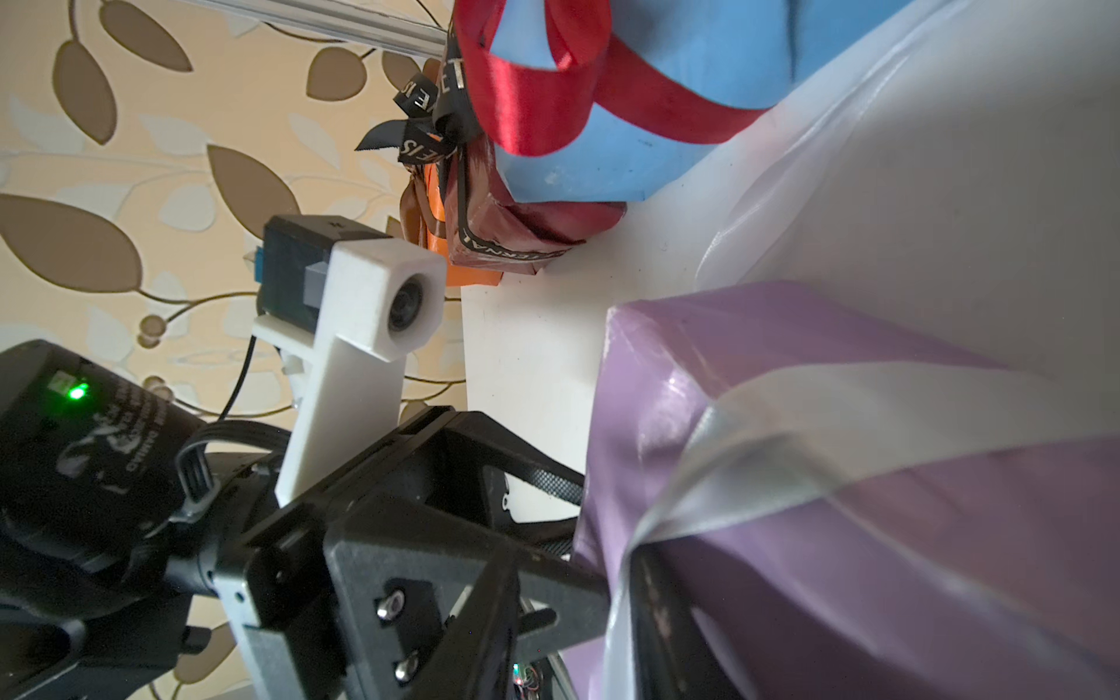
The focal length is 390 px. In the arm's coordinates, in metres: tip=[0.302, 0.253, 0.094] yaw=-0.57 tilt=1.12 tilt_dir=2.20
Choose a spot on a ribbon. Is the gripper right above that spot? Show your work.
Ribbon: pixel (531, 103)
Spot straight below the gripper: (610, 552)
Gap right in the image: about -0.010 m
Gap up in the image: about 0.101 m
Image right, in the arm's axes = (cos(yaw), sin(yaw)) = (cos(-0.57), sin(-0.57)) = (0.842, -0.540)
Image up, in the arm's axes = (-sin(yaw), cos(yaw)) = (0.540, 0.842)
Move = gap right * image right + gap up * image up = -0.010 * (0.842, -0.540) + 0.101 * (0.540, 0.842) = (0.046, 0.090) m
Goal = tip + move = (0.302, 0.253) + (0.046, 0.090) = (0.348, 0.343) m
Distance to move = sqrt(0.046^2 + 0.090^2) = 0.101 m
Lined up (within 0.02 m)? 0.101 >= 0.02, so no
